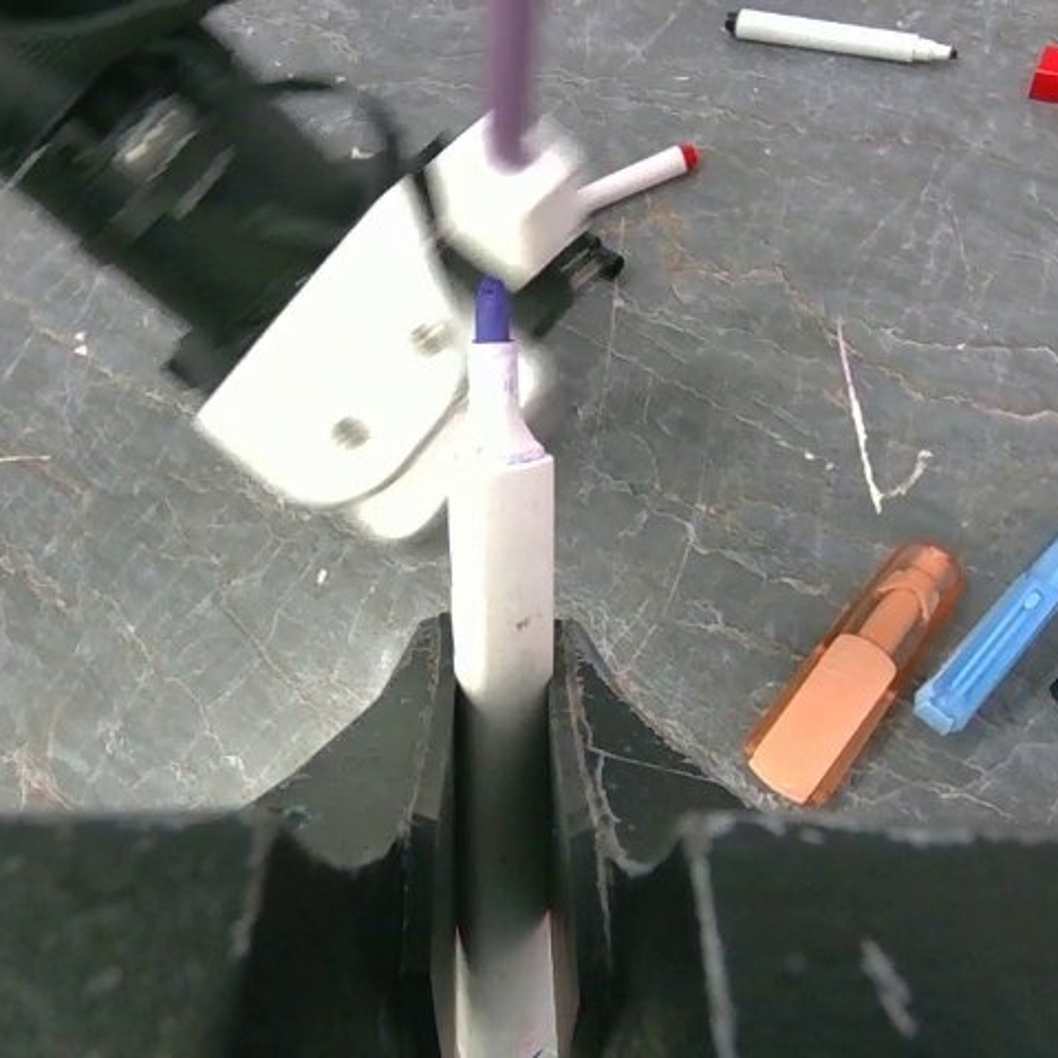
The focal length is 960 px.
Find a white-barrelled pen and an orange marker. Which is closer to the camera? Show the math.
White-barrelled pen: pixel (891, 49), depth ≈ 34.2 cm
Orange marker: pixel (807, 739), depth ≈ 26.6 cm
Compare the depths: 26.6 < 34.2
Answer: orange marker
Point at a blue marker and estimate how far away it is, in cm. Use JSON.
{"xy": [1001, 638], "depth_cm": 25.2}
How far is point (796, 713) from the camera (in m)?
0.27
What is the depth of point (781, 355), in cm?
32.0
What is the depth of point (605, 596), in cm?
30.8
